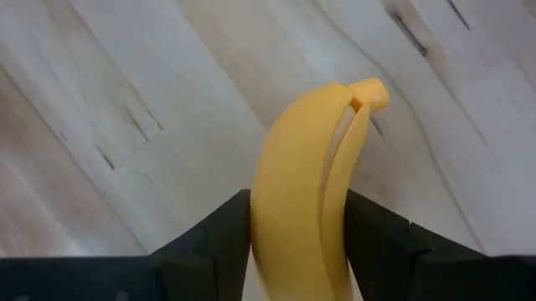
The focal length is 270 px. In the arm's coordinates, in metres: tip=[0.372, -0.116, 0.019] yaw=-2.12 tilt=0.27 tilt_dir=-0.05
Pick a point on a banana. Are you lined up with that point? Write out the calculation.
Banana: pixel (301, 218)
Going straight down, the gripper lands at: (295, 198)
Offset right in the image ~ 0.003 m
Offset up in the image ~ 0.002 m
Image right, in the arm's axes = (cos(yaw), sin(yaw)) = (cos(-2.12), sin(-2.12)) = (-0.522, -0.853)
Image up, in the arm's axes = (-sin(yaw), cos(yaw)) = (0.853, -0.522)
Move = offset right * image right + offset up * image up = 0.003 * (-0.522, -0.853) + 0.002 * (0.853, -0.522) = (0.000, -0.004) m
Goal = tip + move = (0.372, -0.116) + (0.000, -0.004) = (0.372, -0.120) m
Length of the move = sqrt(0.000**2 + (-0.004)**2) = 0.004 m
Lined up (within 0.02 m)? 0.004 < 0.02, so yes
